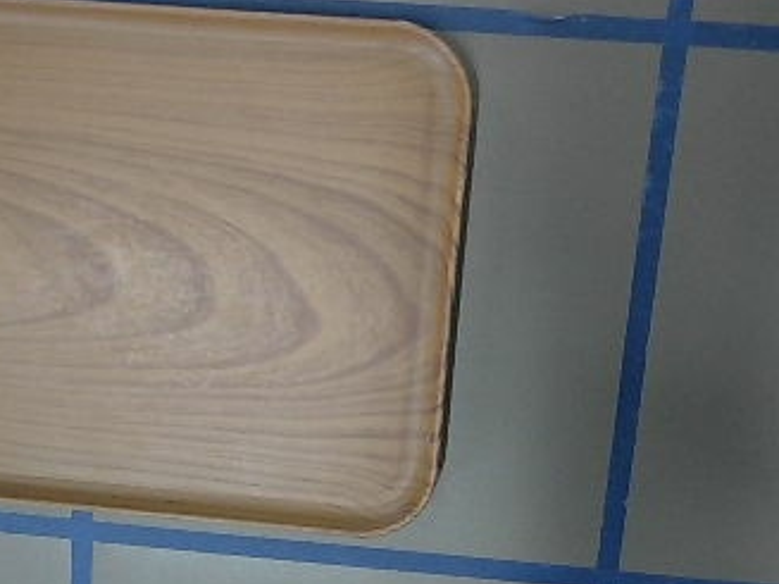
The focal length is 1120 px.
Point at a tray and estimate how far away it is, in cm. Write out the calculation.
Position in the image: (101, 253)
Opposite edges: (83, 503), (116, 6)
Size in the image = √((116 − 83)² + (503 − 6)²) = 498 px
Physical size ≈ 22.1 cm
Depth = focal length × physical size / size in the image = 1120 × 22.1 / 498 = 49.7 cm
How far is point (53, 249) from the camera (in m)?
0.487
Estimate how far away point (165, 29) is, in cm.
46.4
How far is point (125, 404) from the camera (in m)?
0.500
